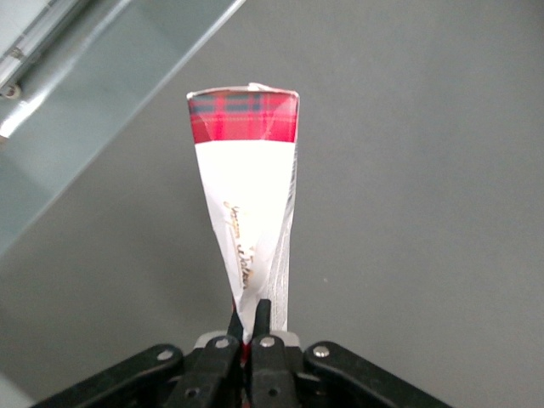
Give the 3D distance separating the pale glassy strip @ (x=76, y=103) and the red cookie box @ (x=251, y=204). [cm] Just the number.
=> 133.7
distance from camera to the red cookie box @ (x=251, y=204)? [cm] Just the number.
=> 13.1
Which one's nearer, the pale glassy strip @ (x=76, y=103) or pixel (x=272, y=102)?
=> pixel (x=272, y=102)
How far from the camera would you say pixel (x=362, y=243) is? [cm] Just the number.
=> 52.2
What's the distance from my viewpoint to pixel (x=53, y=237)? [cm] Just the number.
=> 53.3
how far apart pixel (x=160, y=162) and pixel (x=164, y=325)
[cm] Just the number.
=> 27.2
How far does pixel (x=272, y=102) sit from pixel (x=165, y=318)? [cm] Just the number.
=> 51.4
